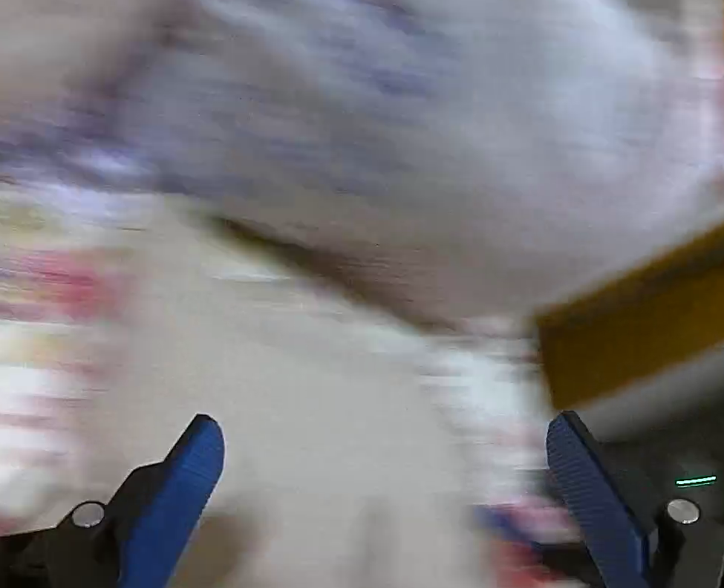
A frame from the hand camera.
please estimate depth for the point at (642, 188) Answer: about 289 mm
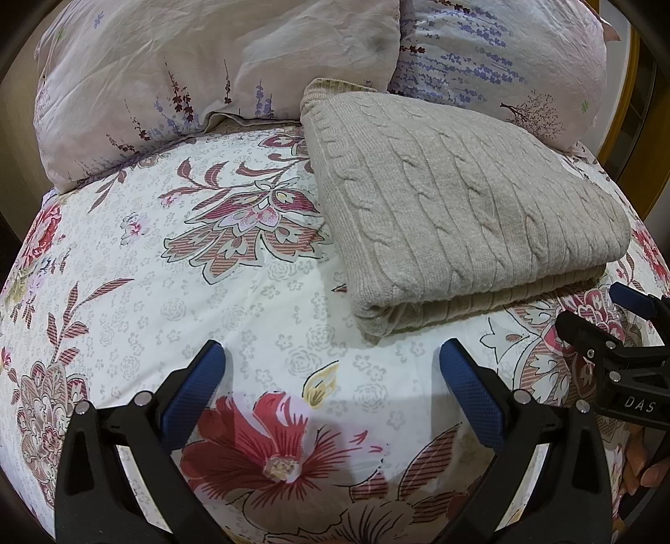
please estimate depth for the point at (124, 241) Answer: about 147 mm
